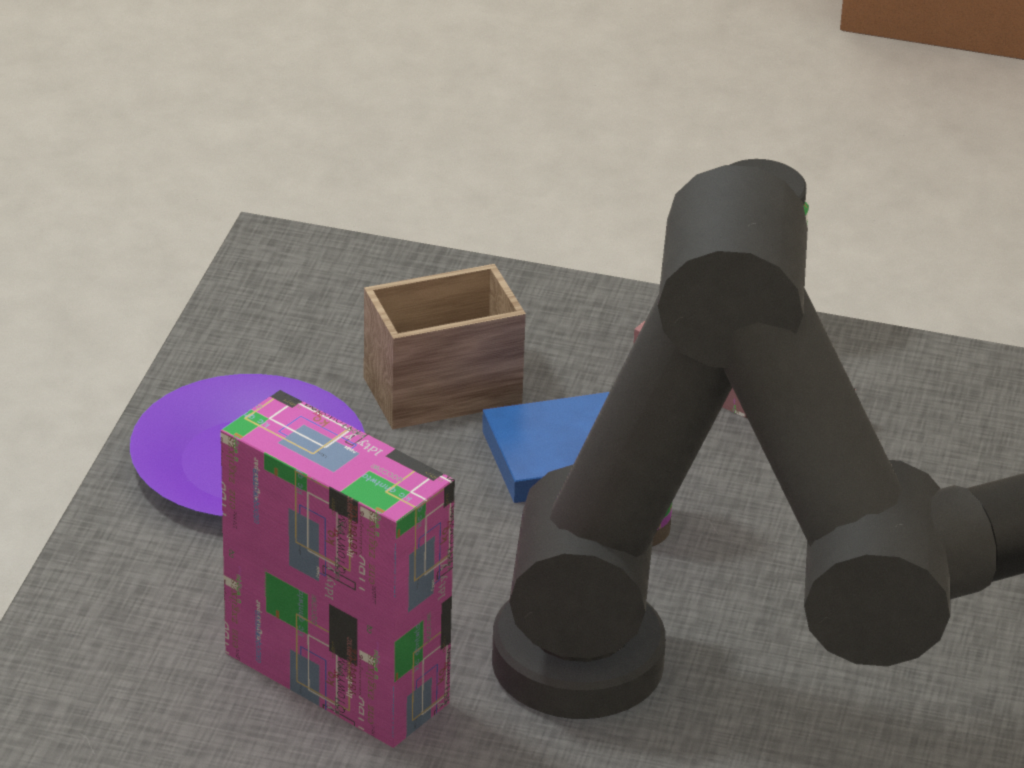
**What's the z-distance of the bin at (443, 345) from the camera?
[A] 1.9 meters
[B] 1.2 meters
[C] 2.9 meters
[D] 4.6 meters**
C

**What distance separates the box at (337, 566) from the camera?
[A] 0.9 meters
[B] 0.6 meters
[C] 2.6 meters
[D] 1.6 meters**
C

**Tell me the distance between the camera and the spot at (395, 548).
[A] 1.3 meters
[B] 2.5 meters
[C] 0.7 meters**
B

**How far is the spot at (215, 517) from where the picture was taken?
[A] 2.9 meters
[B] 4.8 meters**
A

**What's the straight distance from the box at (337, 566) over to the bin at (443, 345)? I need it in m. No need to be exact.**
0.4 meters.

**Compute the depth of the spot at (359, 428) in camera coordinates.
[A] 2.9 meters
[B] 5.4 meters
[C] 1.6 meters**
A

